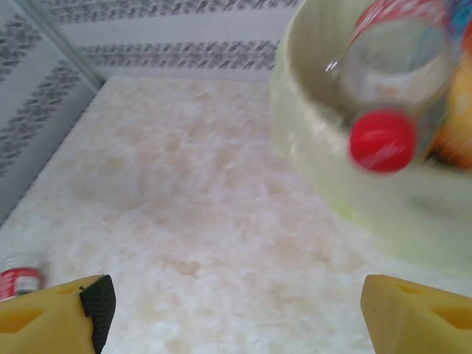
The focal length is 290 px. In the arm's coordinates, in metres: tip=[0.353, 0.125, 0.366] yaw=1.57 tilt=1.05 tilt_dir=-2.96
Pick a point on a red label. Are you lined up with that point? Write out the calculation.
Red label: pixel (431, 11)
Where the gripper would land if it went straight down: (317, 345)
Error right in the picture ≈ 0.109 m
Error up in the picture ≈ 0.145 m
Picture right, in the arm's axes = (cos(yaw), sin(yaw)) = (cos(1.57), sin(1.57)) = (0.001, 1.000)
Picture up, in the arm's axes = (-sin(yaw), cos(yaw)) = (-1.000, 0.001)
Move = error right · picture right + error up · picture up = 0.109 · (0.001, 1.000) + 0.145 · (-1.000, 0.001) = (-0.145, 0.109) m
Target = tip + move = (0.353, 0.125) + (-0.145, 0.109) = (0.208, 0.234) m
Length of the move = √((-0.145)² + 0.109²) = 0.181 m
Lined up (within 0.02 m)? 0.181 ≥ 0.02, so no
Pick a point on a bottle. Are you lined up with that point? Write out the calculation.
Bottle: pixel (394, 77)
Where the gripper would land if it went straight down: (317, 345)
Error right in the picture ≈ 0.087 m
Error up in the picture ≈ 0.126 m
Picture right, in the arm's axes = (cos(yaw), sin(yaw)) = (cos(1.57), sin(1.57)) = (0.001, 1.000)
Picture up, in the arm's axes = (-sin(yaw), cos(yaw)) = (-1.000, 0.001)
Move = error right · picture right + error up · picture up = 0.087 · (0.001, 1.000) + 0.126 · (-1.000, 0.001) = (-0.126, 0.087) m
Target = tip + move = (0.353, 0.125) + (-0.126, 0.087) = (0.227, 0.212) m
Length of the move = √((-0.126)² + 0.087²) = 0.153 m
Lined up (within 0.02 m)? 0.153 ≥ 0.02, so no
